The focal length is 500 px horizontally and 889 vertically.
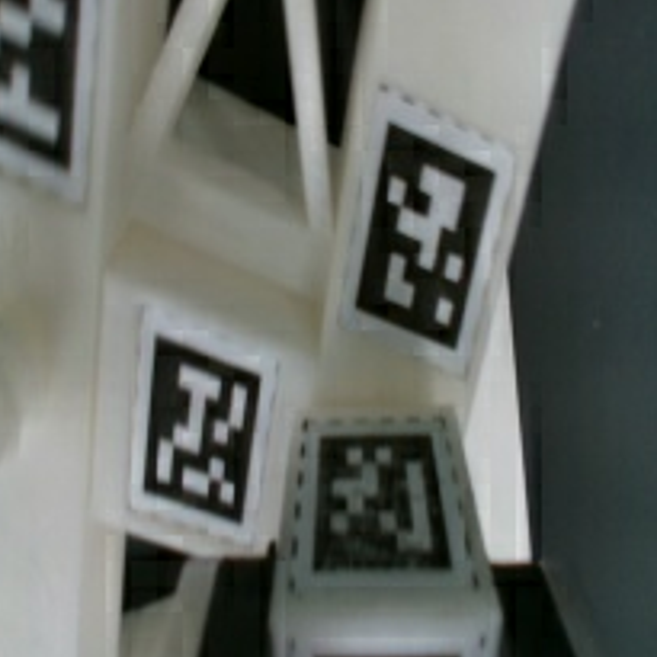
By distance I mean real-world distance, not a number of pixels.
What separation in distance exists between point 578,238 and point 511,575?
0.15m

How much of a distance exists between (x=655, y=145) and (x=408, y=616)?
17.7 centimetres

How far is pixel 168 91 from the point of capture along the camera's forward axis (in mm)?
98

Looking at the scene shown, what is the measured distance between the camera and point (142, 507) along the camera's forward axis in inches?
4.31

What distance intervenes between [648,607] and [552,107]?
0.15 meters

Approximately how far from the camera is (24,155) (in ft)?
0.30

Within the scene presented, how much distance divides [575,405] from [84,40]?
198 mm

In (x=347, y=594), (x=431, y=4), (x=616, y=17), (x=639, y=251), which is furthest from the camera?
(x=639, y=251)

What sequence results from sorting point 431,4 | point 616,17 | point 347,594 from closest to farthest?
point 347,594
point 431,4
point 616,17

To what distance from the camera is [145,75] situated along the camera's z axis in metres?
0.10

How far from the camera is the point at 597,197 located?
0.19 meters

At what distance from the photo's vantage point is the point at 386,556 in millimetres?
68

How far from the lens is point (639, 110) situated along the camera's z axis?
18.3cm

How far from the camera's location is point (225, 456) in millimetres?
107

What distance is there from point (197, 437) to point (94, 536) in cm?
3.0

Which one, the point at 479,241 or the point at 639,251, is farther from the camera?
the point at 639,251

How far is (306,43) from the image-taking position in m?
0.10

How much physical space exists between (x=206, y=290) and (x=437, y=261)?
0.150ft

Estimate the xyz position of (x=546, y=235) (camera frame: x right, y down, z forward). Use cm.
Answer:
(8.5, -2.0, 19.5)

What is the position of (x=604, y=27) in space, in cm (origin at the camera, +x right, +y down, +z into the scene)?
(9.7, -6.0, 17.6)

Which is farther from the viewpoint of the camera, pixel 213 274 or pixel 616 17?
pixel 616 17

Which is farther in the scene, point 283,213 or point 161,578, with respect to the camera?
point 161,578

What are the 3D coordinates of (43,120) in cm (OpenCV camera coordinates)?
(-5.0, -2.1, 9.0)
